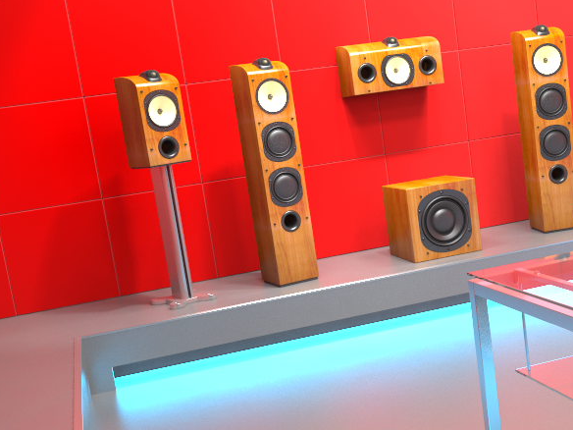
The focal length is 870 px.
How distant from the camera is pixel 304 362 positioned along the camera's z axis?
3.66 metres

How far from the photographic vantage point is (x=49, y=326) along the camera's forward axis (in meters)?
3.98

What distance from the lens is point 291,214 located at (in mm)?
4066

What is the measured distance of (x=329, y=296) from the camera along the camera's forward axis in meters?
3.88

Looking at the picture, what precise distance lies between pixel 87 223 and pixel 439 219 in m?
1.73

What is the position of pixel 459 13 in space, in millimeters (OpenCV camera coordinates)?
(946, -1100, 4752)

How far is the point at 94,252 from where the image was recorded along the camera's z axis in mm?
4414

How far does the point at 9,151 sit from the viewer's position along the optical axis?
4288 mm

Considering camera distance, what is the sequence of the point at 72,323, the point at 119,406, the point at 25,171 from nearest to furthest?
the point at 119,406
the point at 72,323
the point at 25,171

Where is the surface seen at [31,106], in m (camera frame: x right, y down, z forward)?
(-1.21, -0.52, 4.29)

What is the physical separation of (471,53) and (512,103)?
0.37 metres

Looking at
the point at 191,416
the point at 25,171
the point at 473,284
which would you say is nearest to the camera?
the point at 473,284

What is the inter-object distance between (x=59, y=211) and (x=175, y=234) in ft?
2.36

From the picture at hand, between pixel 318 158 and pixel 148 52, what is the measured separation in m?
1.01

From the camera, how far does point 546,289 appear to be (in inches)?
56.2

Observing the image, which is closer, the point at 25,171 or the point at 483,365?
the point at 483,365

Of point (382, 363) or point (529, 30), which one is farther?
point (529, 30)

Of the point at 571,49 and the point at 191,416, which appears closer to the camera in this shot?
the point at 191,416

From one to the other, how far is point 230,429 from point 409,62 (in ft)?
7.46

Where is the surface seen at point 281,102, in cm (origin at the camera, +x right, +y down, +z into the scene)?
(-2, -51, 402)

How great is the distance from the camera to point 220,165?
452 centimetres

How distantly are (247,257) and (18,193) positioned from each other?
3.83 feet

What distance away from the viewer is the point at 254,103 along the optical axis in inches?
156
